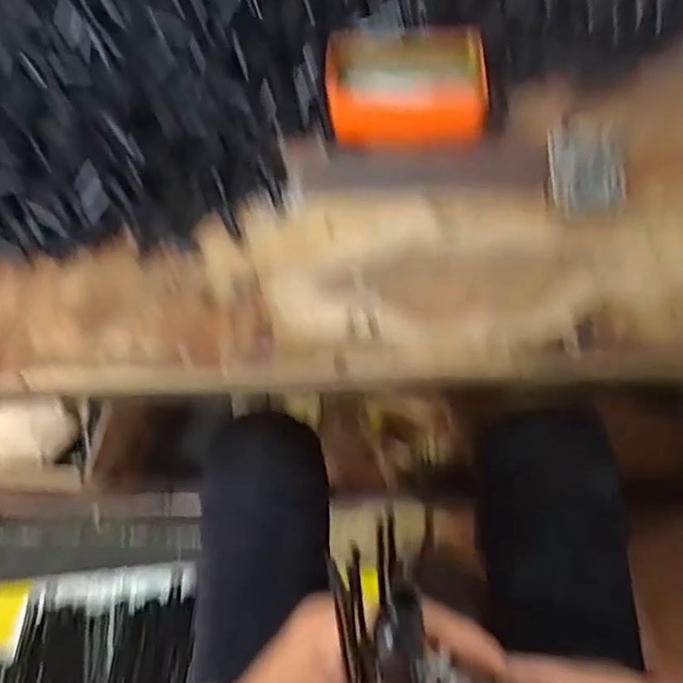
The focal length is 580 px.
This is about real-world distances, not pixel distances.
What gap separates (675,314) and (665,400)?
2.518ft

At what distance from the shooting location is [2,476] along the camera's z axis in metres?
0.948

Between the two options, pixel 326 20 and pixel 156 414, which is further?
pixel 156 414

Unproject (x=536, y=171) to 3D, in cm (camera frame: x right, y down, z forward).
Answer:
(17.4, -15.2, 51.7)

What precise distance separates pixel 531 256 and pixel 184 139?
0.326 meters

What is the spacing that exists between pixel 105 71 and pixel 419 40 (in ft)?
0.969

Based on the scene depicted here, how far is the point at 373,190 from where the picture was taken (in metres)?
0.530

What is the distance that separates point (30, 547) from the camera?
3.699ft

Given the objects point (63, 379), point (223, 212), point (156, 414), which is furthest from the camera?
point (156, 414)

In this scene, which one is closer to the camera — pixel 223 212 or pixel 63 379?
pixel 63 379

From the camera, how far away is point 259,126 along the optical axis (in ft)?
1.812

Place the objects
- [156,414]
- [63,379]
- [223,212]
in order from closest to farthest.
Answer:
1. [63,379]
2. [223,212]
3. [156,414]

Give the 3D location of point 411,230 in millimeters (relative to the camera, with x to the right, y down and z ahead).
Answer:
(60, -98, 508)

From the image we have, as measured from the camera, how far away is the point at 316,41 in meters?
0.568

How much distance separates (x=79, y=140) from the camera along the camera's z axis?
0.520 m

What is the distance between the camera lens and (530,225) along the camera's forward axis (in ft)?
1.632

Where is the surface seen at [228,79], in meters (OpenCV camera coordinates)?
(-0.109, -0.254, 0.557)

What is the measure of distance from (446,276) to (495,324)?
58mm

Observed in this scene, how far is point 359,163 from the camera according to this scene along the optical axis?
0.545 metres

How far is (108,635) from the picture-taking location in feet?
3.419

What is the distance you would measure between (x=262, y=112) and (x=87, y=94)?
0.158 m

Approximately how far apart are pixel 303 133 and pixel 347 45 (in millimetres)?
96

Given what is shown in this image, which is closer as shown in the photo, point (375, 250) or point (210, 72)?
point (375, 250)
